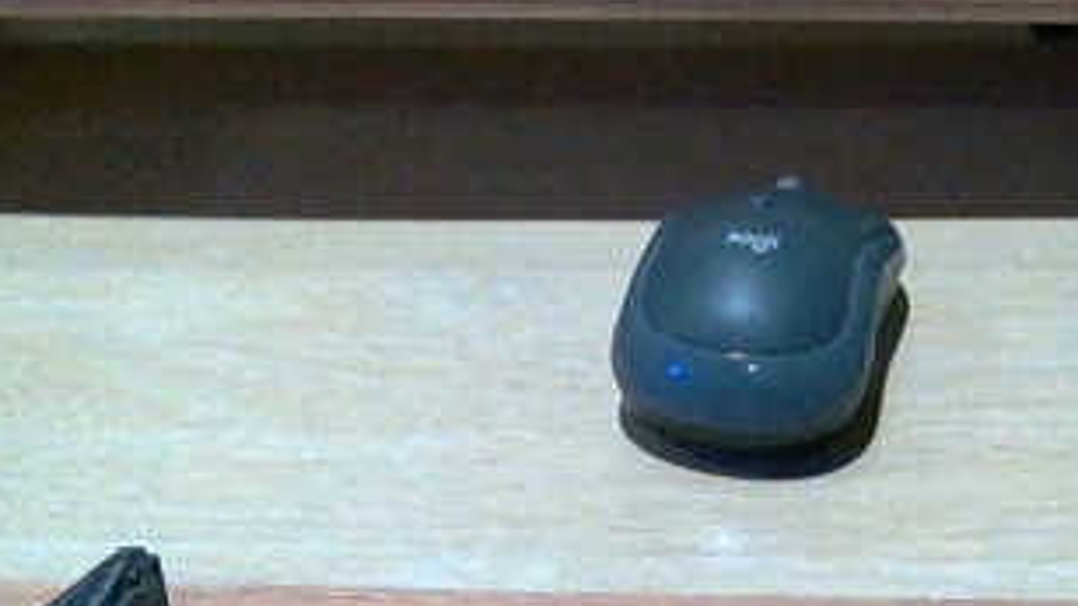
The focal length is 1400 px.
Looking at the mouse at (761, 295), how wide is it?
About 5.2 cm
